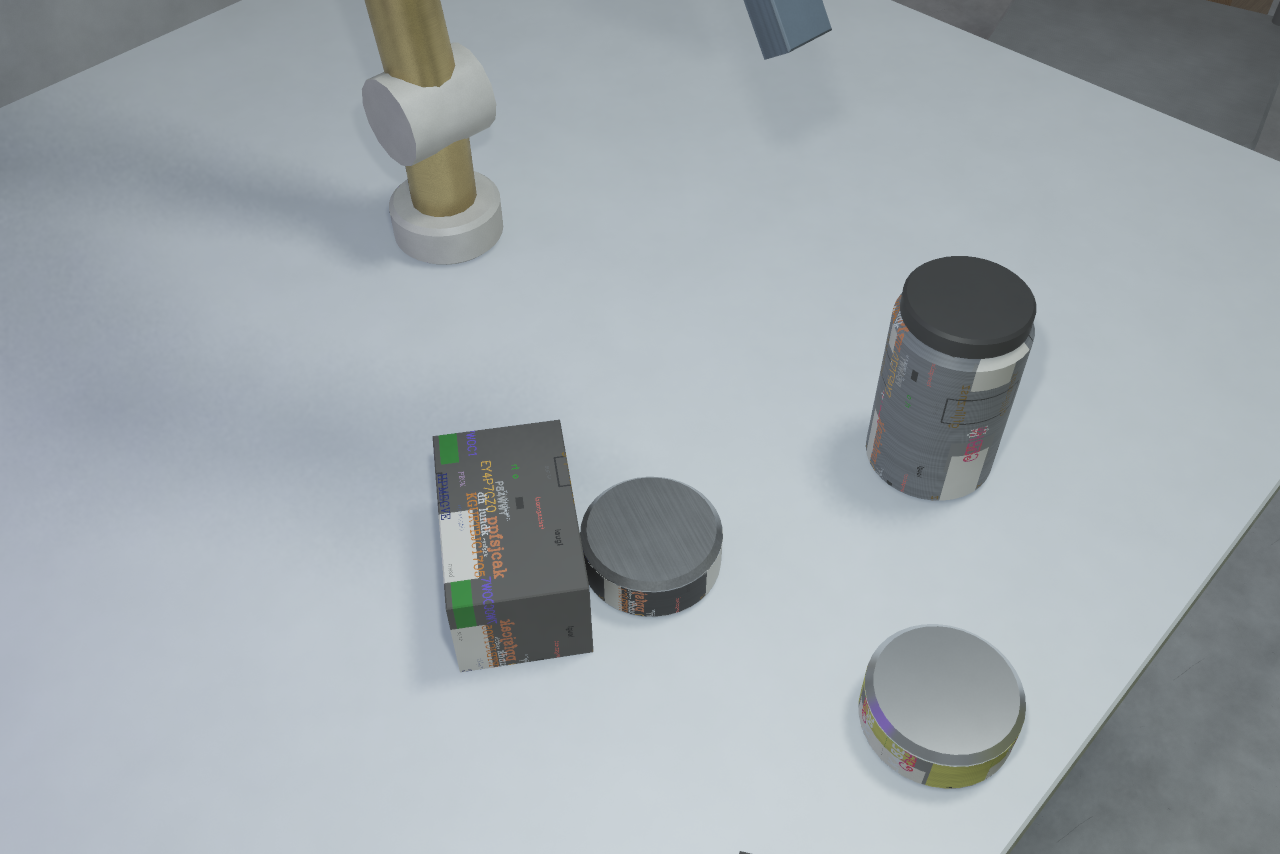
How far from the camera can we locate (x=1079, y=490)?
776 millimetres

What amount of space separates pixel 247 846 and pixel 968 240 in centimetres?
66.8

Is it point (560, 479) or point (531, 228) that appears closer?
point (560, 479)

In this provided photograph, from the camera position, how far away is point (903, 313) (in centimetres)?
69.2

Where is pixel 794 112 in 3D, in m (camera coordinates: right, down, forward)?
(0.136, -0.277, 1.061)

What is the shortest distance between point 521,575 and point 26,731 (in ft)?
0.95

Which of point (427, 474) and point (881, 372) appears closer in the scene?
point (881, 372)

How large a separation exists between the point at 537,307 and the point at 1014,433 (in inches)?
13.81

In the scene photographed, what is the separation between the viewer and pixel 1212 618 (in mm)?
1754

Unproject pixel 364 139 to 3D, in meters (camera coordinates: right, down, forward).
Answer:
(-0.237, -0.247, 1.037)

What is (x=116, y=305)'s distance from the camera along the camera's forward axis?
89.8cm

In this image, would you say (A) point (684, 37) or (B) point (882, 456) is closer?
(B) point (882, 456)

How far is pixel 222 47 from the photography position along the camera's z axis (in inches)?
44.79

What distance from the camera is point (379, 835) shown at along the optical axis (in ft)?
2.05

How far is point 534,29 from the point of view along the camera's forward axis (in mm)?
1156

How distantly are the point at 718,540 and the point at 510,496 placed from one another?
0.12 metres

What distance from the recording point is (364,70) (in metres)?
1.11
